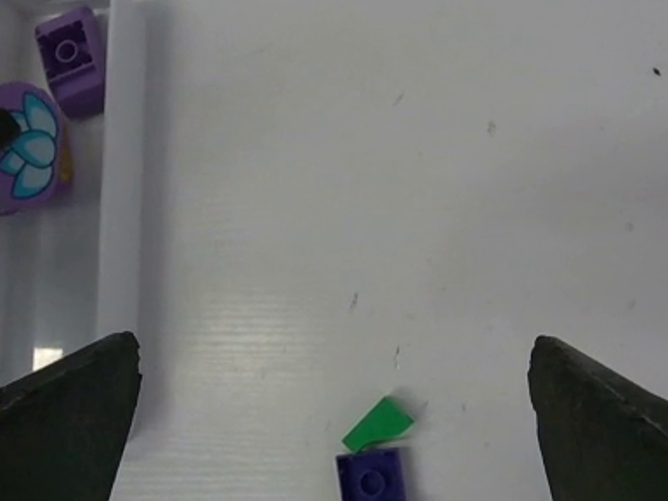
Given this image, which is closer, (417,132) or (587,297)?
(587,297)

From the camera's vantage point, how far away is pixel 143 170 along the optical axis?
1.317 feet

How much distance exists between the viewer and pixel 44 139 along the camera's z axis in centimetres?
35.3

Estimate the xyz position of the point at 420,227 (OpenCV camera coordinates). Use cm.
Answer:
(4.7, -1.2, 36.7)

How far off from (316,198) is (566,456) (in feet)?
0.897

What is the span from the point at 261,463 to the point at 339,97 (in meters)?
0.206

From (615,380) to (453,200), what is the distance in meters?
0.259

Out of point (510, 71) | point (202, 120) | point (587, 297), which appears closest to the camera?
point (587, 297)

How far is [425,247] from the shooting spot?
1.194 ft

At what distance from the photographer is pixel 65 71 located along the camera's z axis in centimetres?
40.2

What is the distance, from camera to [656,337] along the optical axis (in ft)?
1.097

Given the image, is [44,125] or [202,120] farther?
[202,120]

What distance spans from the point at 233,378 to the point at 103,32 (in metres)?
0.221

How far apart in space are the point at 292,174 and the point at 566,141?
0.150 metres

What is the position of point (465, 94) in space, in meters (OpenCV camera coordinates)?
(0.073, -0.086, 0.377)

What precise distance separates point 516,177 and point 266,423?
7.35 inches

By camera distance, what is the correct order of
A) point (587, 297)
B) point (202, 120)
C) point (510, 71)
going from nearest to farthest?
point (587, 297) < point (510, 71) < point (202, 120)

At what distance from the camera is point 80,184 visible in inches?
15.86

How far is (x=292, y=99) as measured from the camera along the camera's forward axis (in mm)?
394

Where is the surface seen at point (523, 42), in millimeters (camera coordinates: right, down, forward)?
(105, -115, 377)

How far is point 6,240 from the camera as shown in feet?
1.309

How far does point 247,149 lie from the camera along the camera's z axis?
0.393m

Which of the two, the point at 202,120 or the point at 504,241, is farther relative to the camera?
the point at 202,120
